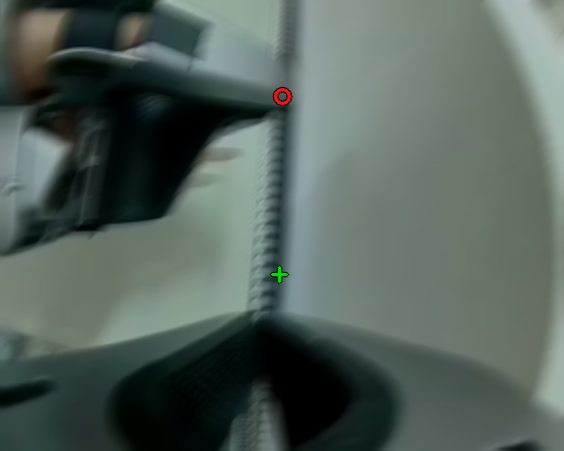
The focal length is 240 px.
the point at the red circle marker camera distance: 0.111 m
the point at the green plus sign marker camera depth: 0.250 m
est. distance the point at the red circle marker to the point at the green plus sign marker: 0.183 m
